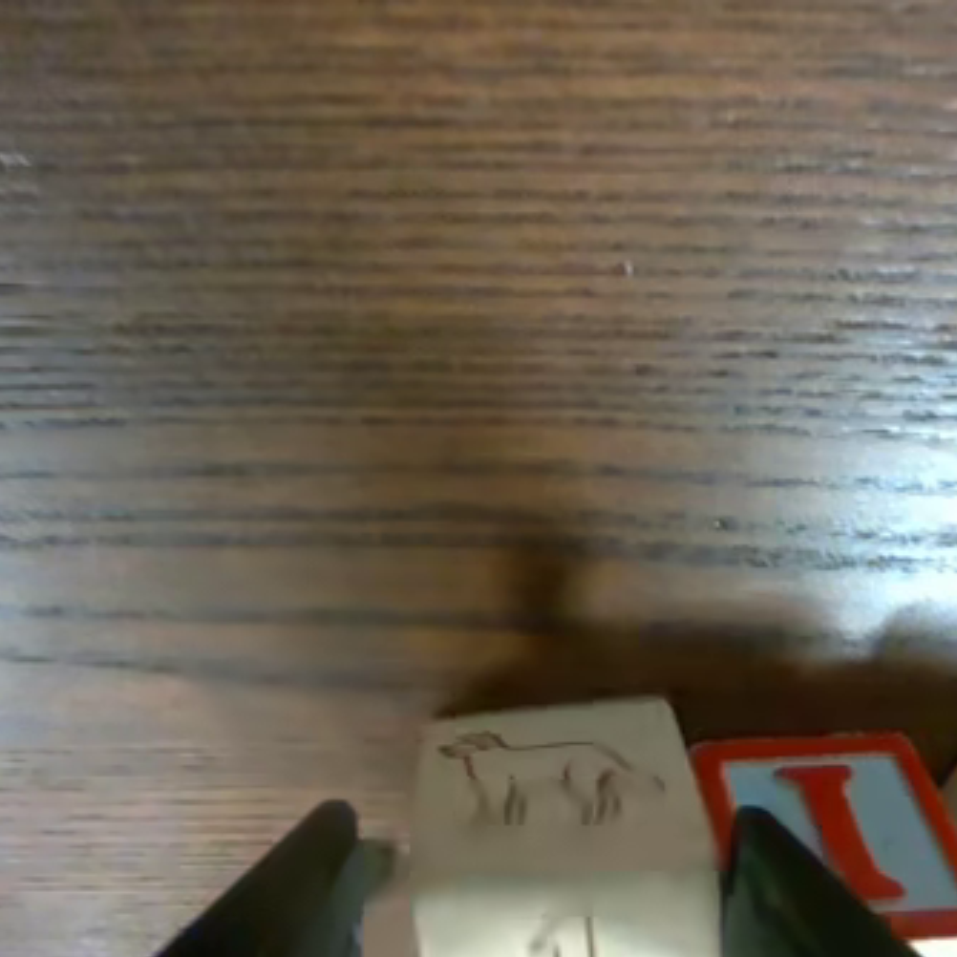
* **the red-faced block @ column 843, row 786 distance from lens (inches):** 4
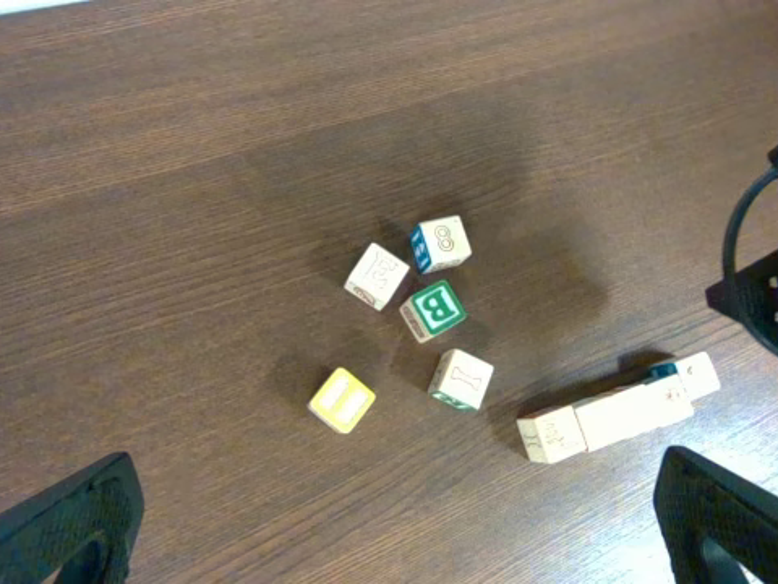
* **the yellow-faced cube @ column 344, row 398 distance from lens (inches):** 13
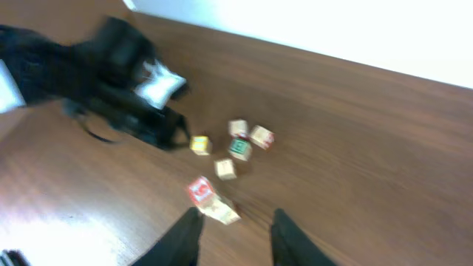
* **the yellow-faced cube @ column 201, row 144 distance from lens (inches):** 20
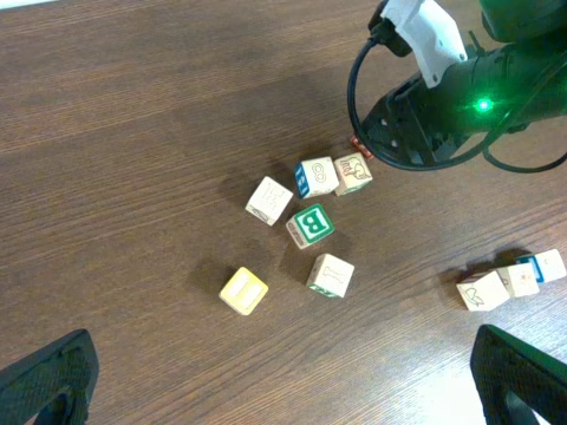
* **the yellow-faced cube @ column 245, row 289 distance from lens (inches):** 13
